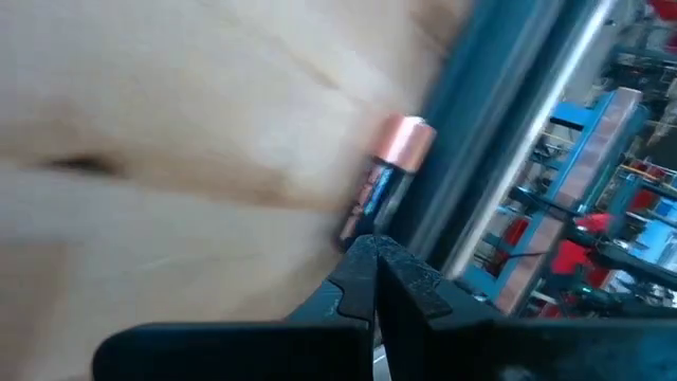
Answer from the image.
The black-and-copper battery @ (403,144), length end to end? 5.0 centimeters.
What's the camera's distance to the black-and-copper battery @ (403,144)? Looks like 12.2 centimeters.
